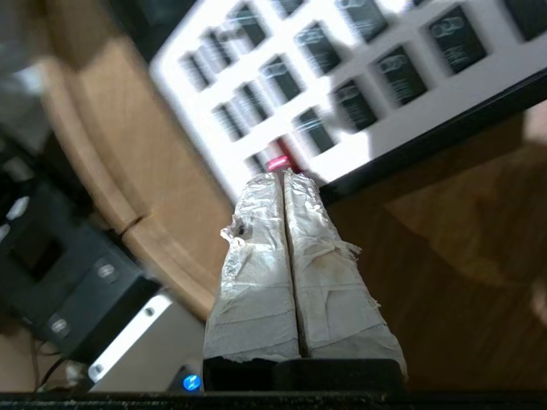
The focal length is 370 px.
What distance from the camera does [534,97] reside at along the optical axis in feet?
0.313

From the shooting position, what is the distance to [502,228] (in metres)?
0.149

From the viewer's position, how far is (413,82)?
104 millimetres

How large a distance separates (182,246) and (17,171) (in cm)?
31.9

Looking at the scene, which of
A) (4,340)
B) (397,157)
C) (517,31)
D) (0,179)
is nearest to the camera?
(517,31)

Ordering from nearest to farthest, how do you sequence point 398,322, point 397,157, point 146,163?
1. point 397,157
2. point 398,322
3. point 146,163

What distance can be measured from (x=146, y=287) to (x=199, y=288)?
0.221 metres

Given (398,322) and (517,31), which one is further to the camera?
(398,322)

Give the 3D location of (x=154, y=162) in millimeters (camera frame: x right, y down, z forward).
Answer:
(-66, -24, 200)

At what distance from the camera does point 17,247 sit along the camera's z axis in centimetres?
41.1

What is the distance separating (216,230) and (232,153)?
0.223 feet

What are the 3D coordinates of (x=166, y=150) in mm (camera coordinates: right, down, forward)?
(-58, -30, 194)

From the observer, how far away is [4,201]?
39.9 cm

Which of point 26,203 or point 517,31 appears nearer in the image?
point 517,31

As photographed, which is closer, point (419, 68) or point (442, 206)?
point (419, 68)

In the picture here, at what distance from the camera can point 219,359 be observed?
2.71 inches

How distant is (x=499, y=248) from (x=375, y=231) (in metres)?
0.048

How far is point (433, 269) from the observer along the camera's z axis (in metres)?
0.164

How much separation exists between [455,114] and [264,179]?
5.7 cm

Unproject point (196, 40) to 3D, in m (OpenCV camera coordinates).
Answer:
(-0.028, -0.059, 0.129)

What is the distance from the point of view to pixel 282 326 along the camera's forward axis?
73 mm

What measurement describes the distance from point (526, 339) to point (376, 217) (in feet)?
0.260

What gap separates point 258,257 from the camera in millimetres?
88
